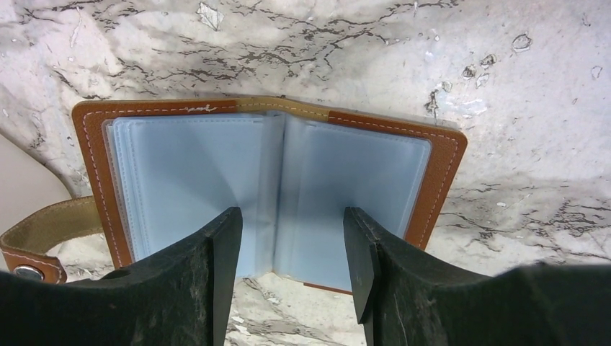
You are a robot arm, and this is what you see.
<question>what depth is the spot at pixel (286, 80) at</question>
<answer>roughly 14 centimeters</answer>
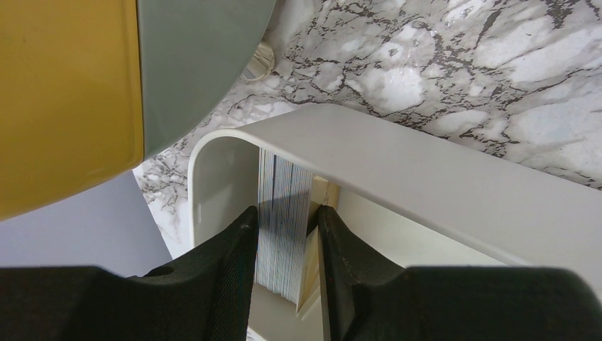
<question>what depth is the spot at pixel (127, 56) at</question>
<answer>roughly 10 centimeters</answer>
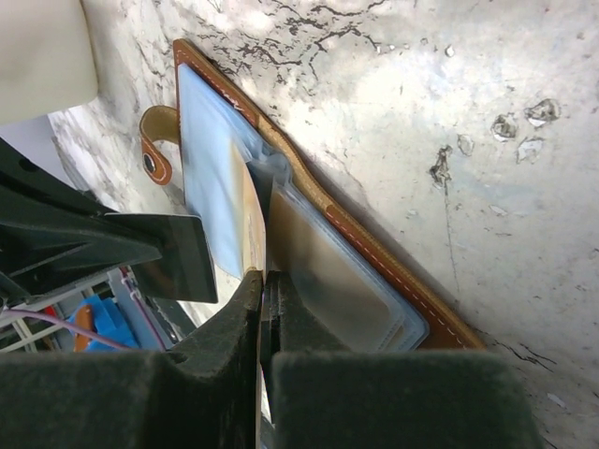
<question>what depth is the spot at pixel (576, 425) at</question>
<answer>roughly 9 centimeters</answer>
